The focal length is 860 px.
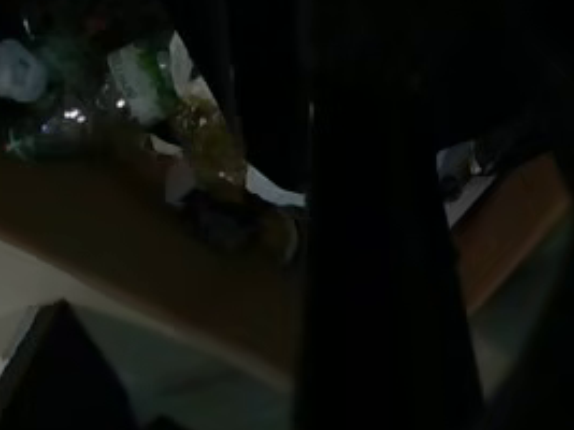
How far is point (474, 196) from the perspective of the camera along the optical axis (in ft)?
2.338

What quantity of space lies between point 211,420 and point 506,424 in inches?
35.04

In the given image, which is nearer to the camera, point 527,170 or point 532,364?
point 532,364

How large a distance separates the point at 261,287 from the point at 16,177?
225mm

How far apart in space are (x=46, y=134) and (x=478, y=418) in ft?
2.166

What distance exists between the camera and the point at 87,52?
0.674 meters

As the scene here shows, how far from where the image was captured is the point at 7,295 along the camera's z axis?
0.871 metres

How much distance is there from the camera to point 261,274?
76.9cm

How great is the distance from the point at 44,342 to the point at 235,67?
77.7 cm

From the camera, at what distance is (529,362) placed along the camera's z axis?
7.3 centimetres

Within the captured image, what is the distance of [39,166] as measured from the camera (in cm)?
71.9

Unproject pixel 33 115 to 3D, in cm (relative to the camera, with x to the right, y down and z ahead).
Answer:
(-20.3, -7.9, 69.8)

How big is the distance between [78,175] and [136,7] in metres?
0.159

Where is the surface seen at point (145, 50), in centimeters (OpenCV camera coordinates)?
(-10.7, -12.3, 65.9)

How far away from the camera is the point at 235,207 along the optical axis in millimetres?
737

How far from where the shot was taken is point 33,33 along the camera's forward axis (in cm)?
66.9

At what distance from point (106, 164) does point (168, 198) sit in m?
0.064

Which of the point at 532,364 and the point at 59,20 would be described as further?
the point at 59,20

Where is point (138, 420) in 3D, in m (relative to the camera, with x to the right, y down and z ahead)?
(-0.162, 0.224, 0.924)

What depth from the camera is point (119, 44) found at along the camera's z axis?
671 millimetres
